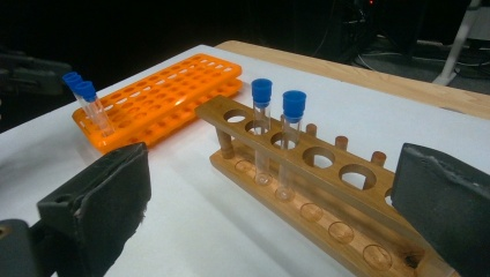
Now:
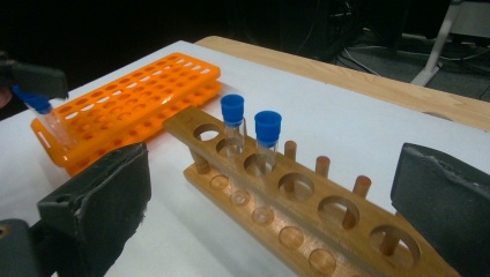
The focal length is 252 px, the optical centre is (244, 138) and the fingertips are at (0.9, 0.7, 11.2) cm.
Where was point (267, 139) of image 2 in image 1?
[293, 114]
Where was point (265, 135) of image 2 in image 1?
[291, 110]
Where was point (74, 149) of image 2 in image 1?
[111, 136]
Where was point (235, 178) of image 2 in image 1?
[262, 153]
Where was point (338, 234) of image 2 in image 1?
[356, 193]
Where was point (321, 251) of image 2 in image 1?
[340, 223]
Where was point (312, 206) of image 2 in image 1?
[333, 172]
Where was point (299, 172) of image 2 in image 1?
[321, 146]
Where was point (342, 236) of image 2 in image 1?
[360, 194]
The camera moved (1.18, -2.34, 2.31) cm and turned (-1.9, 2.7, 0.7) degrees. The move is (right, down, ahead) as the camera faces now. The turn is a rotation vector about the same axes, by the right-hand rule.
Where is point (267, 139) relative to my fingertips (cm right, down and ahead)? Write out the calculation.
In image 1: (293, 114)
Lens distortion: small
With the camera's turn undone = (293, 114) rotated by (1.9, -2.7, -0.7) degrees = (281, 105)
Disparity in y = 105 - 139 = -34 px
Pixels from centre = 105 - 138 = -33 px
Depth = (focal length × move down - pixels from centre × move ahead) / disparity = (252 × (-2.34) - (-33) × 2.31) / (-34) = (-589.68 - (-76.23)) / (-34) = -513.45 / (-34) = 15.1 cm
Right of the camera = (x - centre x) × depth / focal length = (267 - 244) × 15.1 / 252 = 1.4 cm
Down from the camera = (y - centre y) × depth / focal length = (139 - 138) × 15.1 / 252 = 0.1 cm
Offset = (right, down, depth) - fingertips = (1.4, 0.1, 15.1) - (0.9, 0.7, 11.2) = (0.5, -0.6, 3.9) cm
Would the fingertips close on that exact spot? no
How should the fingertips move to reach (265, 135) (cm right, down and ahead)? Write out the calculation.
In image 1: (291, 110)
Lens distortion: small
With the camera's turn undone = (291, 110) rotated by (1.9, -2.7, -0.7) degrees = (279, 101)
Disparity in y = 101 - 135 = -34 px
Pixels from centre = 101 - 138 = -37 px
Depth = (focal length × move down - pixels from centre × move ahead) / disparity = (252 × (-2.34) - (-37) × 2.31) / (-34) = (-589.68 - (-85.47)) / (-34) = -504.21 / (-34) = 14.8 cm
Right of the camera = (x - centre x) × depth / focal length = (265 - 244) × 14.8 / 252 = 1.2 cm
Down from the camera = (y - centre y) × depth / focal length = (135 - 138) × 14.8 / 252 = -0.2 cm
Offset = (right, down, depth) - fingertips = (1.2, -0.2, 14.8) - (0.9, 0.7, 11.2) = (0.3, -0.9, 3.6) cm
Would the fingertips close on that exact spot? no
